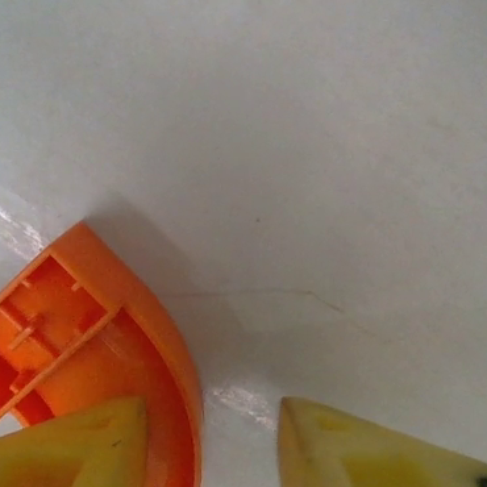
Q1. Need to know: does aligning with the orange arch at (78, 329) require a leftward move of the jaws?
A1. Yes.

